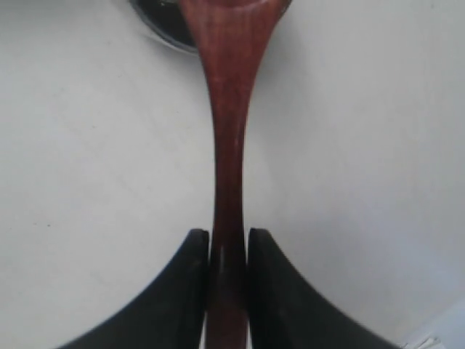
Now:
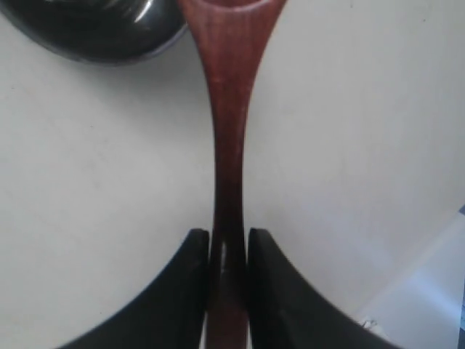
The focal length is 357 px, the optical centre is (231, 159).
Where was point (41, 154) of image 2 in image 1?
[136, 135]
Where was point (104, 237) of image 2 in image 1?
[180, 214]
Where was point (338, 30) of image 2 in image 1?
[417, 29]
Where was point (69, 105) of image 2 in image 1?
[162, 93]
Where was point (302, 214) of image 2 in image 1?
[367, 215]
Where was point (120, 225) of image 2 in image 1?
[194, 205]
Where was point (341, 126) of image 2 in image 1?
[414, 127]
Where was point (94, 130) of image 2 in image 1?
[180, 117]
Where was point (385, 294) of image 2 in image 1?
[453, 311]
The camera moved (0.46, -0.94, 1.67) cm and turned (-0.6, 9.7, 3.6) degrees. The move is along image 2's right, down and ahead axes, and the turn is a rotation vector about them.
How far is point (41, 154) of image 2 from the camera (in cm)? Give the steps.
Match in image 1: (136, 135)
Lens distortion: small
With the camera's turn undone = (136, 135) rotated by (0.6, -9.7, -3.6) degrees = (66, 138)
Parallax in x = 66 - 41 = 25 px
Pixels from centre = 66 - 231 = -165 px
Depth = (focal length * move right - pixels from centre * move ahead) / parallax = (357 * 0.46 - (-165) * 1.67) / 25 = (164.22 - (-275.55)) / 25 = 439.77 / 25 = 17.6 cm
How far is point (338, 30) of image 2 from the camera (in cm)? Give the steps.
Match in image 1: (417, 29)
Lens distortion: small
With the camera's turn undone = (417, 29) rotated by (0.6, -9.7, -3.6) degrees = (338, 25)
Parallax in y = 25 - 30 = -5 px, too small to triangulate
Estimated depth: about 25.5 cm
